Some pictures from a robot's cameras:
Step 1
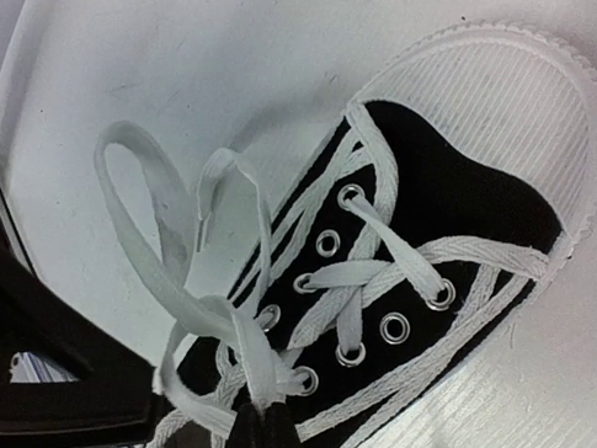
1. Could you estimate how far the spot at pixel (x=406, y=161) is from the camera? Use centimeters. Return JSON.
{"estimate_cm": 12.2}
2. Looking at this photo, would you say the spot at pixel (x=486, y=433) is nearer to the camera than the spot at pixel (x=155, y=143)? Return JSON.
{"estimate": true}
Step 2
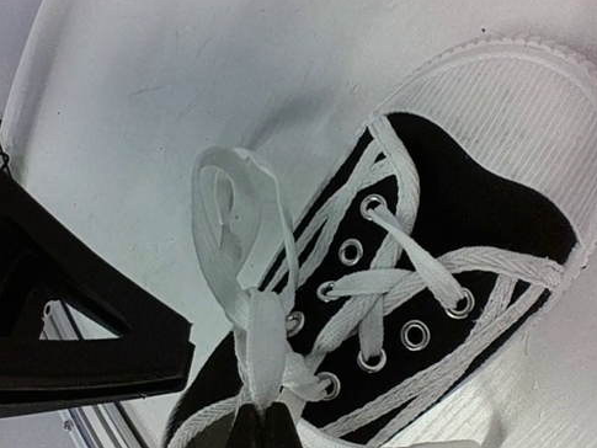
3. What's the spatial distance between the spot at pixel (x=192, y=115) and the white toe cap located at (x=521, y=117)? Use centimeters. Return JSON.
{"estimate_cm": 19.3}
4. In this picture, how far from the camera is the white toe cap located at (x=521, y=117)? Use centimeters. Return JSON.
{"estimate_cm": 10.7}
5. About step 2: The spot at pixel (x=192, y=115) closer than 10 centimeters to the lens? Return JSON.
{"estimate": false}
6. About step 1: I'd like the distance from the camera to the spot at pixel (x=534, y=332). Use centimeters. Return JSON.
{"estimate_cm": 13.5}
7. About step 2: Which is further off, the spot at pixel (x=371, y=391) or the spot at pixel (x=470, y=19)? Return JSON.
{"estimate": "spot at pixel (x=470, y=19)"}
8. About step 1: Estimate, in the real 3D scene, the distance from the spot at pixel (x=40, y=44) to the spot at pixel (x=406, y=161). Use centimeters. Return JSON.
{"estimate_cm": 44.0}
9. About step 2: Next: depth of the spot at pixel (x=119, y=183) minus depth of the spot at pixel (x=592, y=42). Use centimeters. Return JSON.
{"estimate_cm": 17.0}
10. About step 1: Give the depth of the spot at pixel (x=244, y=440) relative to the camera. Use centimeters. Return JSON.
{"estimate_cm": 7.6}
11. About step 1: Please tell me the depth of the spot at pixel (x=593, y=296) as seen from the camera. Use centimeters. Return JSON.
{"estimate_cm": 12.3}
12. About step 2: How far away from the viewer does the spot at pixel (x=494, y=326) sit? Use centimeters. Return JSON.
{"estimate_cm": 10.6}
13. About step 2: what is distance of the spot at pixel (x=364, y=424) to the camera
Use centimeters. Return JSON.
{"estimate_cm": 11.3}
